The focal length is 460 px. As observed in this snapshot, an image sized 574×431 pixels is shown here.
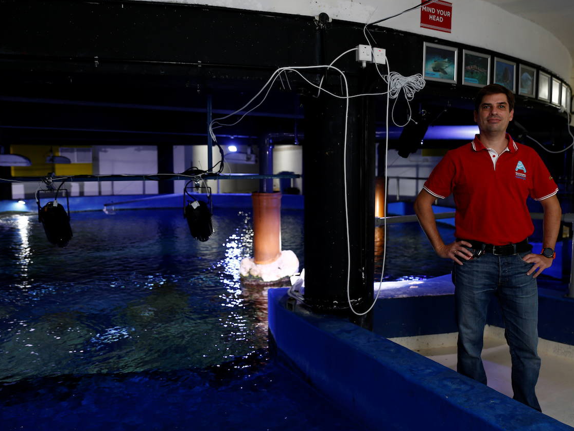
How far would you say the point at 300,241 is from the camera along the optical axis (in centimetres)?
1044

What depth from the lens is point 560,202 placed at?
21.6ft

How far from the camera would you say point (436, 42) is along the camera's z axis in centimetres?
381

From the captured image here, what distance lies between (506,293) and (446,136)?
7.34m

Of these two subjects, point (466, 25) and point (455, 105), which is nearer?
point (466, 25)

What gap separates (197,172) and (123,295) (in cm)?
288

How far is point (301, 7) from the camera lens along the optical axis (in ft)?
10.9

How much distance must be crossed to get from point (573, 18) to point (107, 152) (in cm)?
2264

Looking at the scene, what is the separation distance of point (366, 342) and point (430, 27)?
2.64m

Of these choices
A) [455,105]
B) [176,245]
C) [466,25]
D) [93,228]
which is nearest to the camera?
[466,25]

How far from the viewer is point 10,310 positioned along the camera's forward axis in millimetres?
5641

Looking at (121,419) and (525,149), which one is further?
(121,419)

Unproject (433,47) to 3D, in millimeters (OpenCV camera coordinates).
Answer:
(1238, -1417, 3798)

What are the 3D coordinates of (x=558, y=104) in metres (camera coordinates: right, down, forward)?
(3.38, -1.38, 5.58)

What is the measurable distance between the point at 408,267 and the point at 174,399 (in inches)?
211

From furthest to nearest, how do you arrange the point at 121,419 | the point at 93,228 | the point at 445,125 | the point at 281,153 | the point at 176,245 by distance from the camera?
1. the point at 281,153
2. the point at 93,228
3. the point at 176,245
4. the point at 445,125
5. the point at 121,419

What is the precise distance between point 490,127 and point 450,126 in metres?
5.52

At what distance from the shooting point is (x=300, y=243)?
10.2 metres

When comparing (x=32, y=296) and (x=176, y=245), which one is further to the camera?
(x=176, y=245)

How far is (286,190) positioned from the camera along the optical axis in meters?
21.1

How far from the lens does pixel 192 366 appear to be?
3.95m

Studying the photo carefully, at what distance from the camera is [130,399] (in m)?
3.33

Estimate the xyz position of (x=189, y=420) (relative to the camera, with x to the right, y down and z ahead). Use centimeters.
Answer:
(-63, 133, 300)
